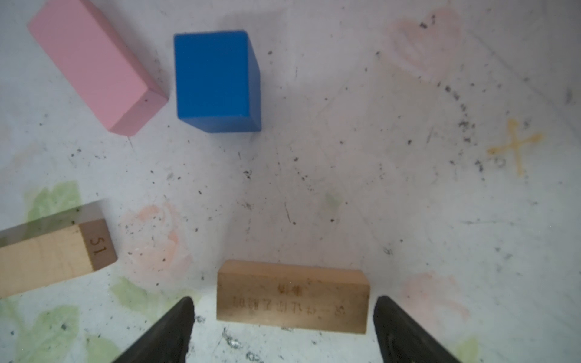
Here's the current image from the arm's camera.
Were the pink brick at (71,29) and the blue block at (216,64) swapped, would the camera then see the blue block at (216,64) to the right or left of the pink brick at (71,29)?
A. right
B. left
B
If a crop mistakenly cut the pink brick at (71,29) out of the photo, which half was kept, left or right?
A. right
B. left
A
